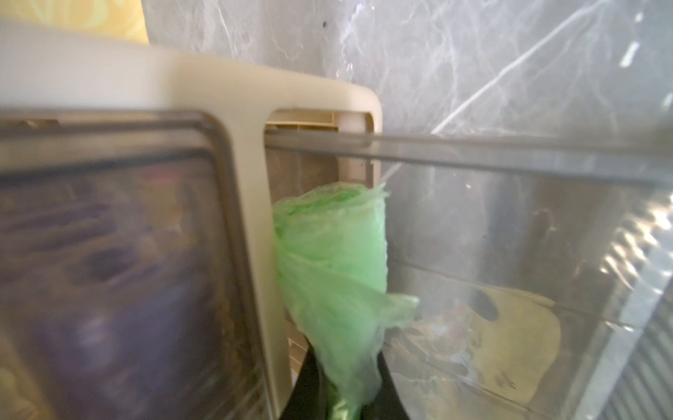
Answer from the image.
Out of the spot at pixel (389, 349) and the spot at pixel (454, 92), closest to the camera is the spot at pixel (454, 92).
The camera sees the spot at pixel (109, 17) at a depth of 0.233 meters.
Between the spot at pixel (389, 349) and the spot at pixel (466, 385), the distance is 0.047 meters.
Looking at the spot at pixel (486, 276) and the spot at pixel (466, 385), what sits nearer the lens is the spot at pixel (486, 276).
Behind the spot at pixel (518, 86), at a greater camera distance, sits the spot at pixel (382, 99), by 0.029 meters.
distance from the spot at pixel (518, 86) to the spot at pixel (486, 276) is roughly 0.079 meters
